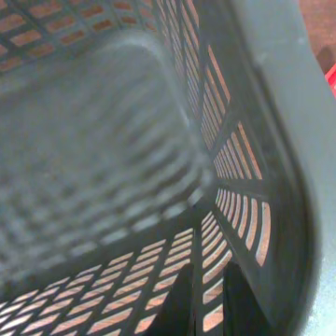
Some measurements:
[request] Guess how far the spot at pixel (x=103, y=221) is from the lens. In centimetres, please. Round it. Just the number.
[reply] 35
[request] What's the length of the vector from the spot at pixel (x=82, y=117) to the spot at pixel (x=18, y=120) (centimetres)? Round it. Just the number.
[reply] 7
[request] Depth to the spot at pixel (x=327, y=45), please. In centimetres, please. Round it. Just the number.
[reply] 34
